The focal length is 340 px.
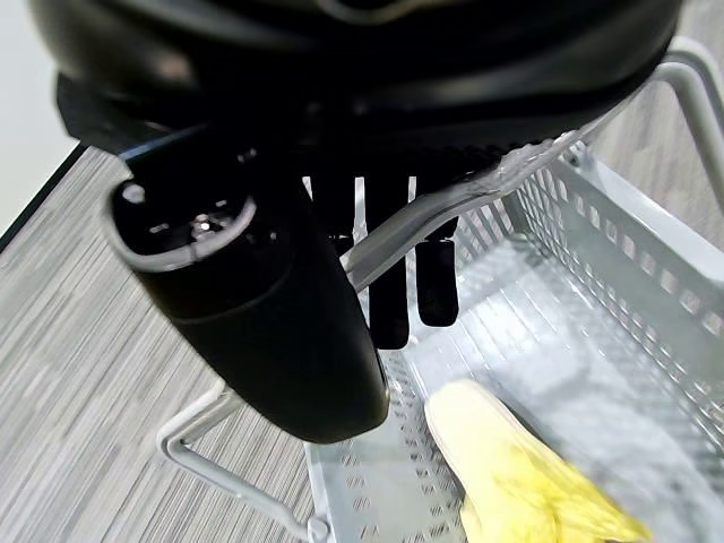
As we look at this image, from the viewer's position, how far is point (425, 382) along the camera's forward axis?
39.9 cm

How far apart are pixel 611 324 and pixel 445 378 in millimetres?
169

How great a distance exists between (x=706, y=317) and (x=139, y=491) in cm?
105.3

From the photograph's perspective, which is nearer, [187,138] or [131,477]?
[187,138]

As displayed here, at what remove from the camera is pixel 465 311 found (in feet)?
1.344

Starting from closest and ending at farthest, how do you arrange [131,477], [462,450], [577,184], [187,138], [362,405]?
1. [187,138]
2. [362,405]
3. [577,184]
4. [462,450]
5. [131,477]

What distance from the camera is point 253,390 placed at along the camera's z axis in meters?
0.067

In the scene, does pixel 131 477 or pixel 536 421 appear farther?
pixel 131 477

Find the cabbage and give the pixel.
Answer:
(513, 479)

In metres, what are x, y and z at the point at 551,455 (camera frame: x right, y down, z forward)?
(0.154, 0.141, 0.278)

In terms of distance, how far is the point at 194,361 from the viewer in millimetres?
936

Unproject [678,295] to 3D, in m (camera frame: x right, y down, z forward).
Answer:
(0.181, 0.008, 0.195)

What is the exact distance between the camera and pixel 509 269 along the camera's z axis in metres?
0.388

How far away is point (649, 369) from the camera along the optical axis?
0.290 m

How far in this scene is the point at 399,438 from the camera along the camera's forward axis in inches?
13.03

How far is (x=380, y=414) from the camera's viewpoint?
0.280 feet

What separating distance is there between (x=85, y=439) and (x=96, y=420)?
0.178 feet

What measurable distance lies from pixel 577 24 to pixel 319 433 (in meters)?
0.086
